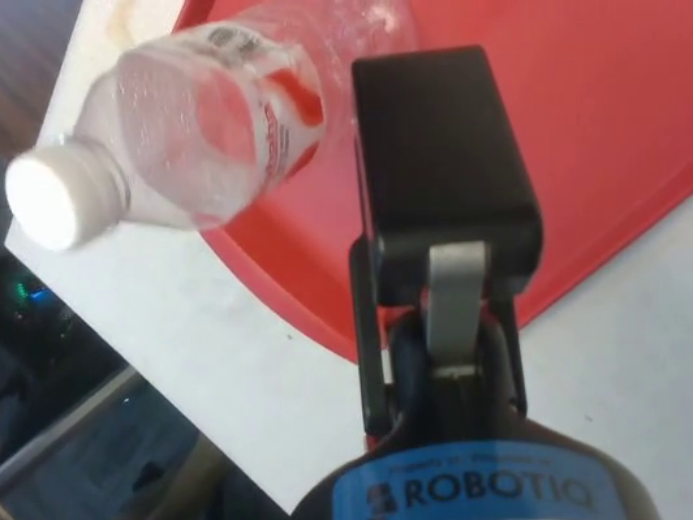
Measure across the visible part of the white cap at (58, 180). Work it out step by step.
Physical size ≈ 3.0 cm
Endpoints: (41, 146), (88, 239)
Size in pixels = √((88 - 41)² + (239 - 146)²) = 104 px
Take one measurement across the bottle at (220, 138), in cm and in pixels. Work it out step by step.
Physical size ≈ 6.3 cm
Endpoints: (183, 31), (244, 207)
Size in pixels = √((244 - 183)² + (207 - 31)²) = 186 px
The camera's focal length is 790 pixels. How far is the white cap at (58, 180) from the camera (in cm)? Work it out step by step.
Distance = focal length × physical size / size in pixels = 790 × 3.0 / 104 = 22.8 cm
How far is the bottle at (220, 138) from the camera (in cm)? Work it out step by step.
Distance = focal length × physical size / size in pixels = 790 × 6.3 / 186 = 26.8 cm
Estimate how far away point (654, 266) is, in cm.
39.6
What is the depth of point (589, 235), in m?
0.40
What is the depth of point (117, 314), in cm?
64.9
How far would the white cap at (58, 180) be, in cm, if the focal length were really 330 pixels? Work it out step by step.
Distance = focal length × physical size / size in pixels = 330 × 3.0 / 104 = 9.5 cm
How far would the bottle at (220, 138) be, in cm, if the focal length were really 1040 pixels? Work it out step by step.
Distance = focal length × physical size / size in pixels = 1040 × 6.3 / 186 = 35.2 cm
